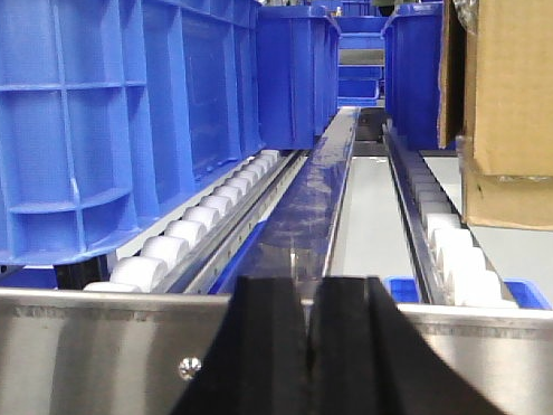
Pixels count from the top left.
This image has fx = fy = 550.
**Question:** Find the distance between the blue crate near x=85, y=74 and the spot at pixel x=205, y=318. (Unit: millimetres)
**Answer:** Approx. 133 mm.

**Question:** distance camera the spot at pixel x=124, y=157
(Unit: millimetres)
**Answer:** Approx. 289 mm.

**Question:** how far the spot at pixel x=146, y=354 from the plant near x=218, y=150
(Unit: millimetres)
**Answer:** Not found.

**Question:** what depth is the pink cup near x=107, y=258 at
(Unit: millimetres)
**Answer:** Pink cup not found.

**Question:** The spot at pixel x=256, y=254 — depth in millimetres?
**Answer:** Approx. 298 mm.

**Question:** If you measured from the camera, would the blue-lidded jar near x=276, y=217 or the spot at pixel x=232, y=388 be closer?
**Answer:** No blue-lidded jar in this image.

